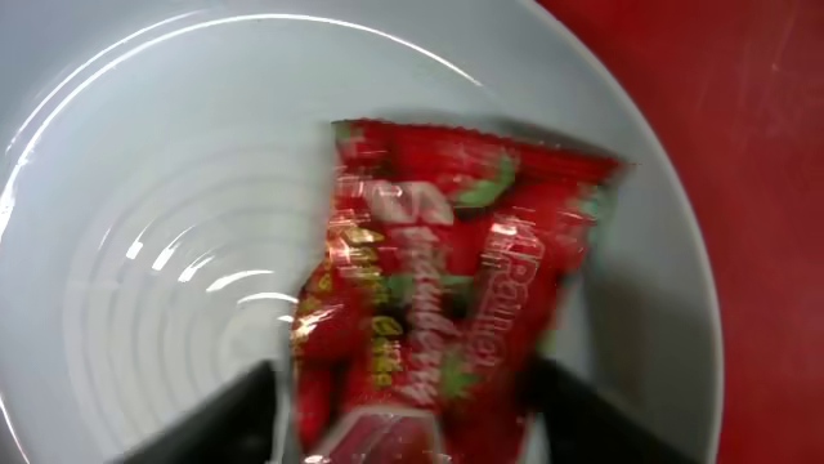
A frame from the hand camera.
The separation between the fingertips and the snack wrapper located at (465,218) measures 4 cm.
